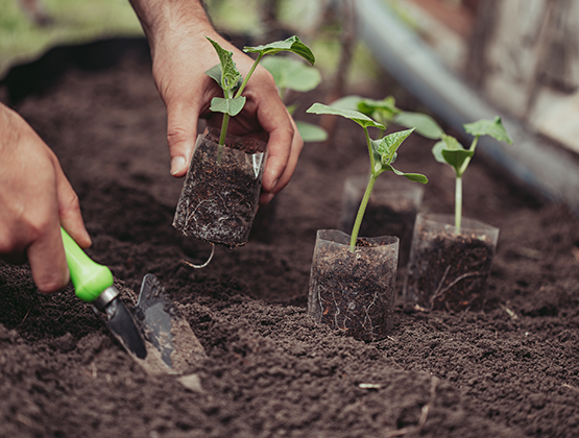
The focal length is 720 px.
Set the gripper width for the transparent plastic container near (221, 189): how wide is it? I'd say 6.8 cm.
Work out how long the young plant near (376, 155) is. Roughly 11.7 cm.
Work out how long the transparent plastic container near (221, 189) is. 9.7 cm or so.
